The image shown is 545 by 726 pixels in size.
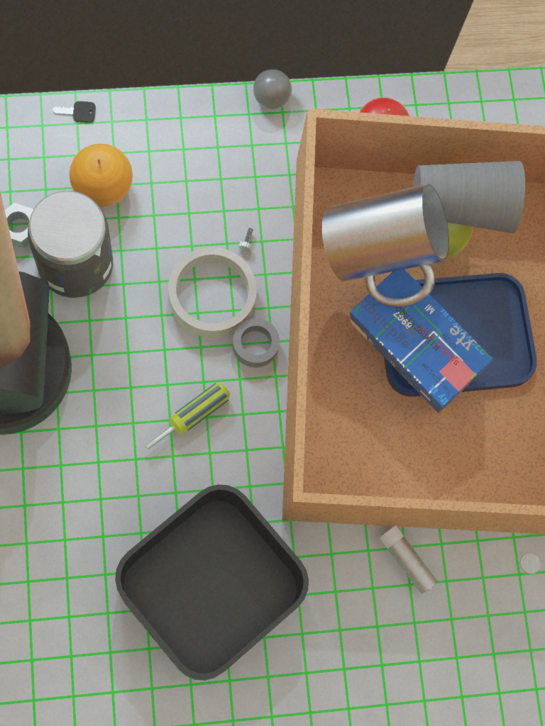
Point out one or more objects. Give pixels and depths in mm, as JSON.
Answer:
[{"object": "bolt", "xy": [246, 243], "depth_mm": 1306}, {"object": "mug", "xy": [387, 239], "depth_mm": 1158}]

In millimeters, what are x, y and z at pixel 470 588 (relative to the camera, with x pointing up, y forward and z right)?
(-229, 1240, 200)

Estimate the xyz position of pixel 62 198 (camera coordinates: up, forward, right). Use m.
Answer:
(0.162, 1.201, -0.206)

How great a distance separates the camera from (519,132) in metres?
1.25

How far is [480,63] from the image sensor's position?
220.7 centimetres

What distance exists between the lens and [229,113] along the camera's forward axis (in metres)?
1.36

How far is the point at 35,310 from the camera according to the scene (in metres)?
1.15

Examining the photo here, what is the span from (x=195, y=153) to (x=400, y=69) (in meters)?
0.86

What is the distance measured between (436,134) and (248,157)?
21.4cm

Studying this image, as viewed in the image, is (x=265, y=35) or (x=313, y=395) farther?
(x=265, y=35)

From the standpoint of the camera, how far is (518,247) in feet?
4.40

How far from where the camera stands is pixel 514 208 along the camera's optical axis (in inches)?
47.44

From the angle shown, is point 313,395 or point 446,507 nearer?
point 446,507

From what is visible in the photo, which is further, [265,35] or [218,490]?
[265,35]

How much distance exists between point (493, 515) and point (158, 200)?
1.611 feet

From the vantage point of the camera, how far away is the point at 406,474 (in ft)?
4.14

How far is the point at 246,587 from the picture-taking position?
4.003 feet

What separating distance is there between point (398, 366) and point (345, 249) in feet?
0.46
